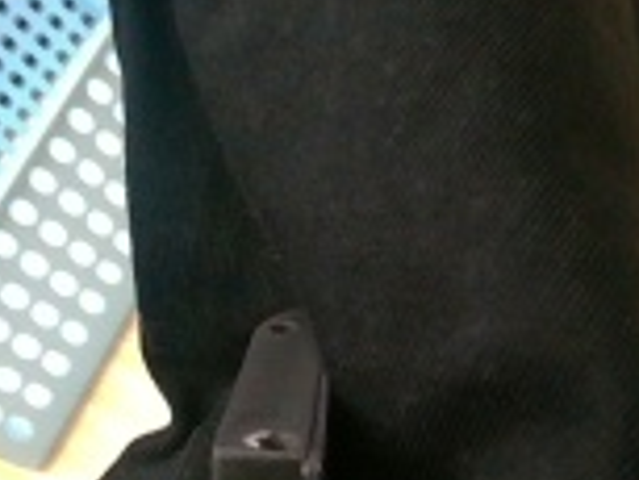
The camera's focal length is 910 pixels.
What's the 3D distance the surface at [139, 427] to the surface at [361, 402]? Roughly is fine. 303 mm
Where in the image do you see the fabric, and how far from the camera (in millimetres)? [465, 227], 74 mm
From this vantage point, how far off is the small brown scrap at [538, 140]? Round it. I don't see a small brown scrap.
